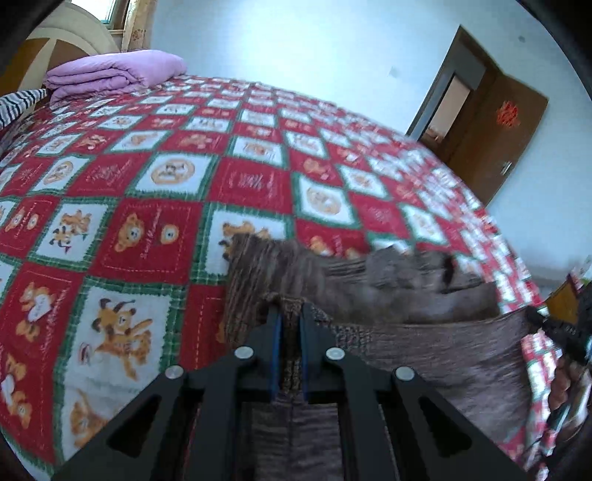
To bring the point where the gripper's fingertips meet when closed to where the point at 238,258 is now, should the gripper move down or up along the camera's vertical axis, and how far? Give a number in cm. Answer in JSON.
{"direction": "up", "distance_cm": 2.9}

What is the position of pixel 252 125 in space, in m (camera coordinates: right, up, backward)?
(-0.071, 0.250, -0.397)

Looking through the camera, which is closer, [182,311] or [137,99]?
[182,311]

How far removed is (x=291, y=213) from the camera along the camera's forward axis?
0.820 ft

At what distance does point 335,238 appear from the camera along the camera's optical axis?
0.250 meters

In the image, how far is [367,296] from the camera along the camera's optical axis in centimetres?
19.8

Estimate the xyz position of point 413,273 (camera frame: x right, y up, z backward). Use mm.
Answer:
(146, -26, -235)

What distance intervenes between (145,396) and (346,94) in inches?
82.26

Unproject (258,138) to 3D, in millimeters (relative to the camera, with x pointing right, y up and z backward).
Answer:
(-54, 198, -359)

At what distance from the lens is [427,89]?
1.451 meters

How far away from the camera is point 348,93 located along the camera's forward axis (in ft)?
5.004

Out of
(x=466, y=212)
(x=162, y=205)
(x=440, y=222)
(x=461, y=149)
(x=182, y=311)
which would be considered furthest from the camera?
(x=461, y=149)

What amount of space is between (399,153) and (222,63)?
1459 mm

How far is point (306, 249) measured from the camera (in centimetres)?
20.7

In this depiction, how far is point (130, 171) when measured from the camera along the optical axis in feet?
0.697

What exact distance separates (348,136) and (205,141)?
1.358 feet

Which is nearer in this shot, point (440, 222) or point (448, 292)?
point (448, 292)

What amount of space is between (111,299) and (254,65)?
1813 mm

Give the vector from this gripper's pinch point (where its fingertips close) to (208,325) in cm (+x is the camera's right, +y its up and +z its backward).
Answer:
(-5.4, -1.6, -1.2)

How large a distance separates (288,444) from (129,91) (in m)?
0.840

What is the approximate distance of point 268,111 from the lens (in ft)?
1.622

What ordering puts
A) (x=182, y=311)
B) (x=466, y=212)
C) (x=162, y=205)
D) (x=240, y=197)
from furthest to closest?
1. (x=466, y=212)
2. (x=240, y=197)
3. (x=162, y=205)
4. (x=182, y=311)

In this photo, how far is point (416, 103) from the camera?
1.579 m

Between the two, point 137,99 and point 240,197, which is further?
point 137,99

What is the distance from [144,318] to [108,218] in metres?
0.115

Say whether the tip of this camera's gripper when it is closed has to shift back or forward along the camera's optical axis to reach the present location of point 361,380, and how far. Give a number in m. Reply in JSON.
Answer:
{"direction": "back", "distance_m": 0.067}

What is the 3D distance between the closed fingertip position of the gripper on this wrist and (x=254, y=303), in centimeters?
3.4
